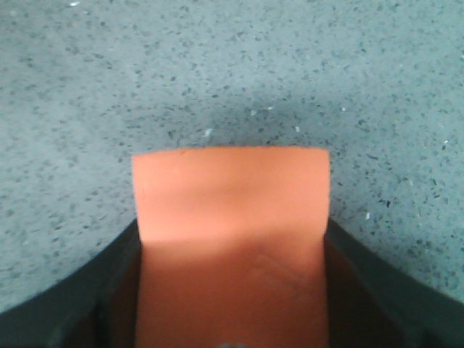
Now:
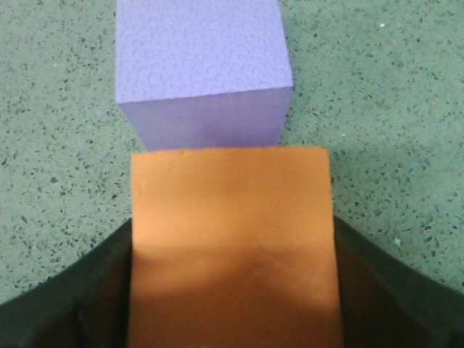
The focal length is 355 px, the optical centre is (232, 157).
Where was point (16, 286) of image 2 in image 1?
out of view
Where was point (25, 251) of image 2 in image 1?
out of view
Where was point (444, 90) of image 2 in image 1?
[117, 82]
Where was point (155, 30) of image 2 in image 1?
out of view
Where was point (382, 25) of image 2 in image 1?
[72, 5]
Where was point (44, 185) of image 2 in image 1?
out of view
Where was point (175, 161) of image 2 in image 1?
moved
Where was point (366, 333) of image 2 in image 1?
on the gripper
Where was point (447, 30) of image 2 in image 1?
[141, 15]
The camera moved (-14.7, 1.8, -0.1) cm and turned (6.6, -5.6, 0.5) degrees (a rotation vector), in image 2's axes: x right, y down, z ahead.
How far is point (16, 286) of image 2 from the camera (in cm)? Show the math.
In image 1: out of view, so can't triangulate
Estimated depth ≈ 15.5 cm
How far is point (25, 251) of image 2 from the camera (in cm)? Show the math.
In image 1: out of view, so can't triangulate
Estimated depth ≈ 16.1 cm
